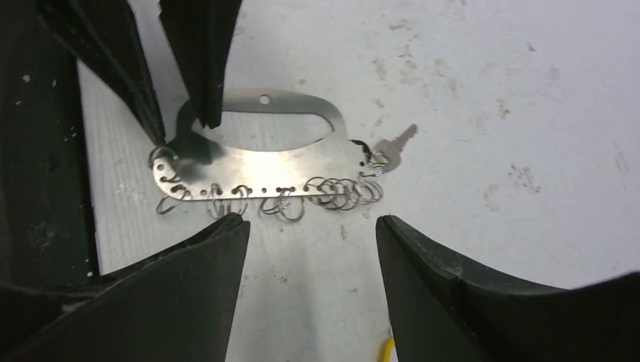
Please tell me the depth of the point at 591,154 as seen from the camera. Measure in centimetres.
34.2 centimetres
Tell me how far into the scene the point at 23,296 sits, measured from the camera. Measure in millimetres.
41 millimetres
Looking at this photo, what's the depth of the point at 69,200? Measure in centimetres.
19.6 centimetres
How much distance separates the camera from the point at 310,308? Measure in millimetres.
223 millimetres
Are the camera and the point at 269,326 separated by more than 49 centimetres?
no
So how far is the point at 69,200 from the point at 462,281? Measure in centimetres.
22.1 centimetres
